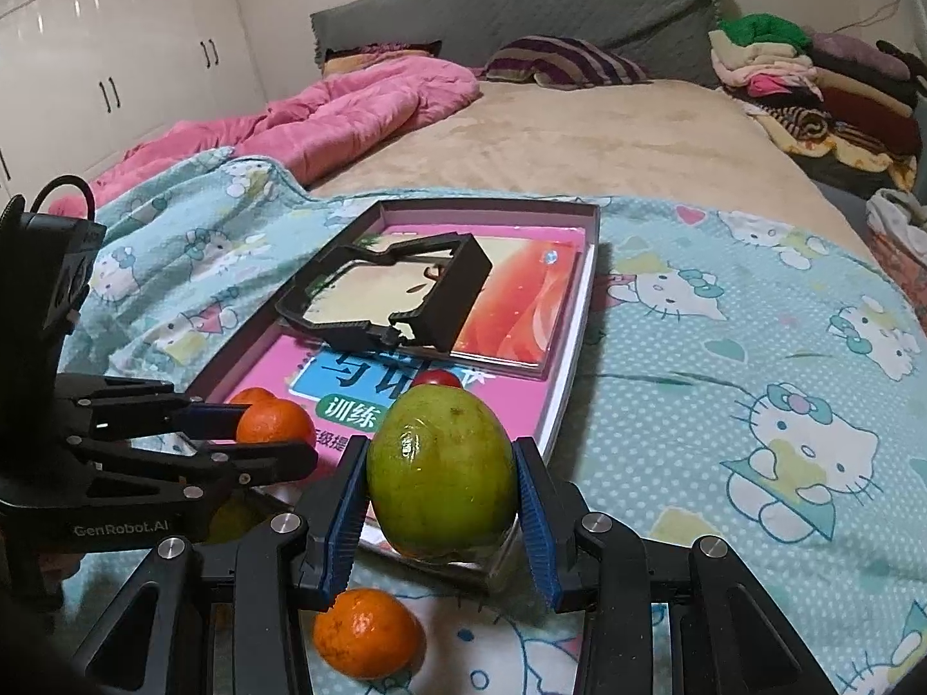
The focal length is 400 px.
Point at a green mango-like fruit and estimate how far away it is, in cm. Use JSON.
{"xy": [440, 460], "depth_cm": 9.6}
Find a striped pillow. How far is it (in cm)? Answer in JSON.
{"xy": [551, 62], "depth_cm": 107.9}
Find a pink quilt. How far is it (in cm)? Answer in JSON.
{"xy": [315, 131], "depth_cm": 61.5}
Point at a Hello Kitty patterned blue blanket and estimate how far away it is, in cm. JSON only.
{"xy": [762, 396], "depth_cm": 17.2}
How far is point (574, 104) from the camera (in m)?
0.829
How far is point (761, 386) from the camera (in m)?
0.177
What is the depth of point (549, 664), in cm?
10.4
